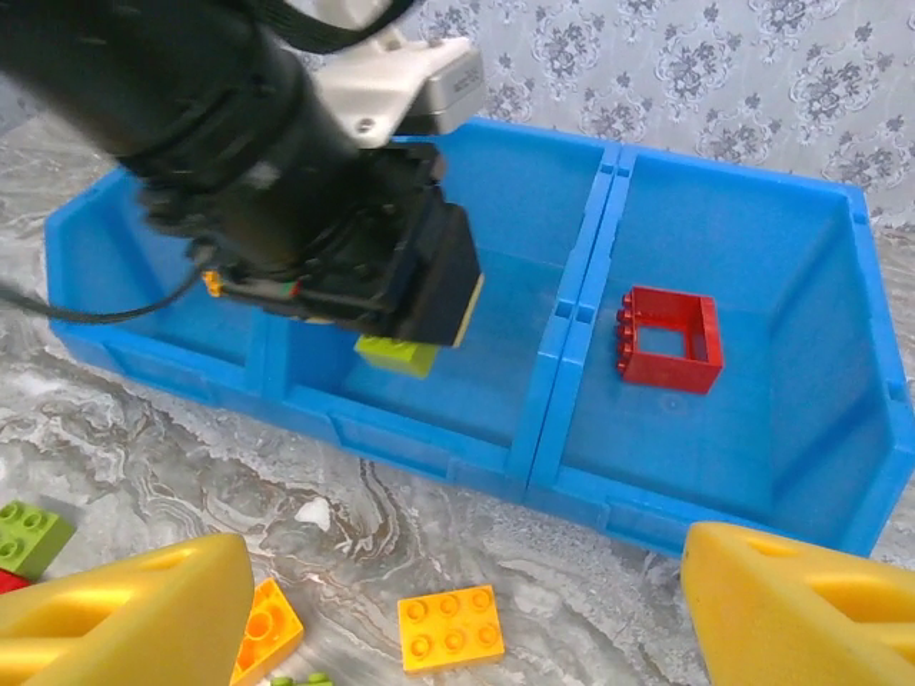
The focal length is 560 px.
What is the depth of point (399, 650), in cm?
27.7
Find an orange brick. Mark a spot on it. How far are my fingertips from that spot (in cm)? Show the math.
Where the fingertips would meet: at (465, 554), depth ≈ 9.3 cm
Orange brick: at (449, 628), depth ≈ 26.7 cm
Ahead = object depth - fingertip depth = 26.7 - 9.3 = 17.4 cm
Right of the fingertips ≈ -0.6 cm
Down from the fingertips ≈ 10.2 cm
Distance = √(ahead² + right² + down²) = √(17.4² + (-0.6)² + 10.2²) = 20.2 cm
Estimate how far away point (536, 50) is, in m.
0.528
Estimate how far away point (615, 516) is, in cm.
28.0
